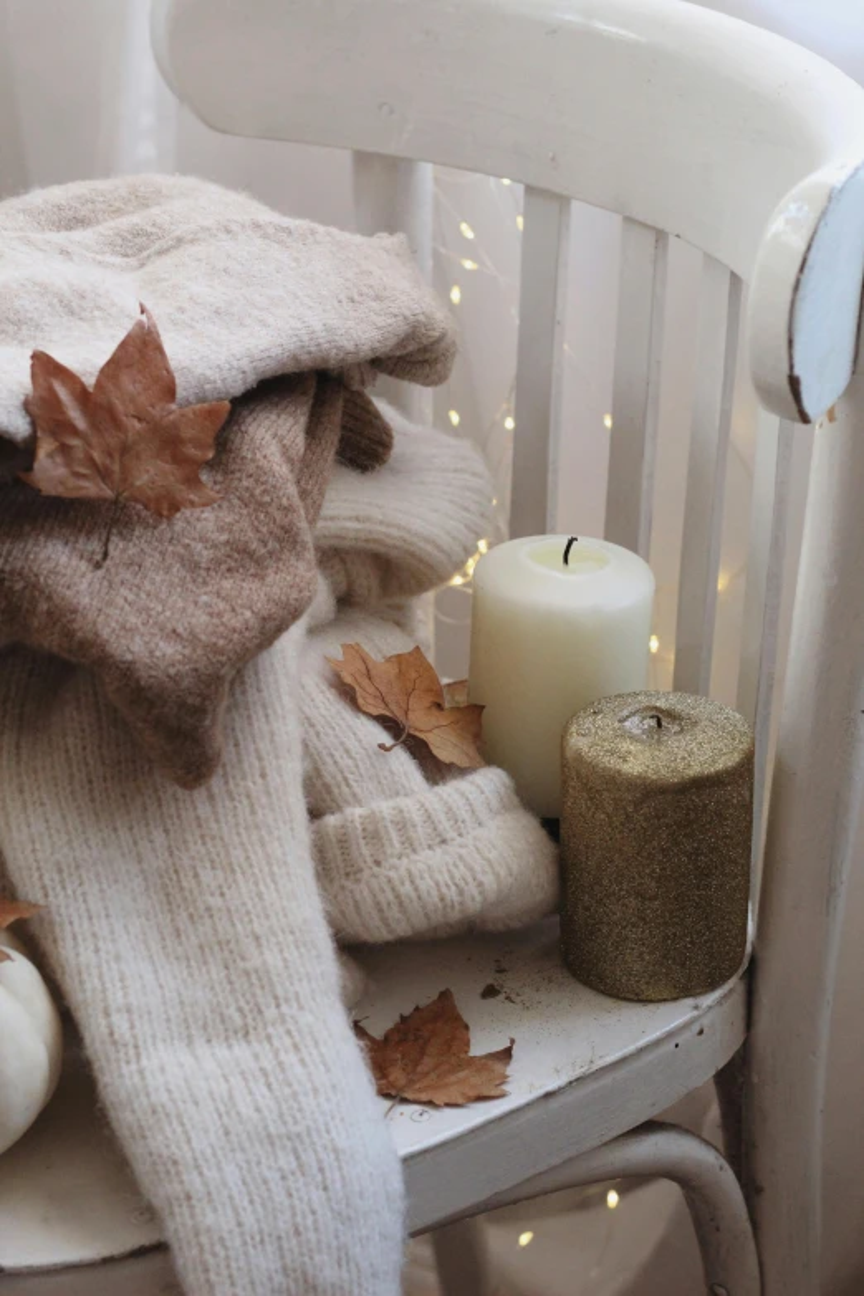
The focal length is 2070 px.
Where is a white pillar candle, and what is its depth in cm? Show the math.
Location: (552, 649)
Endpoints: (525, 801), (585, 540)
Size in pixels = sqrt((585 - 525)^2 + (801 - 540)^2) = 268 px
Physical size ≈ 10.4 cm
Depth = focal length * physical size / size in pixels = 2070 * 10.4 / 268 = 80.3 cm
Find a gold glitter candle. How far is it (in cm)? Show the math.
Location: (654, 844)
Endpoints: (651, 997), (661, 696)
Size in pixels = sqrt((661 - 651)^2 + (997 - 696)^2) = 301 px
Physical size ≈ 10.9 cm
Depth = focal length * physical size / size in pixels = 2070 * 10.9 / 301 = 75.0 cm
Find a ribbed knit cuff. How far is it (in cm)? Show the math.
Location: (436, 863)
Endpoints: (318, 876), (553, 848)
Size in pixels = sqrt((553 - 318)^2 + (876 - 848)^2) = 237 px
Physical size ≈ 8.4 cm
Depth = focal length * physical size / size in pixels = 2070 * 8.4 / 237 = 73.4 cm
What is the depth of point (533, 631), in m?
0.794
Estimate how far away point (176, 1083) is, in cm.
66.7
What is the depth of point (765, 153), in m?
0.750
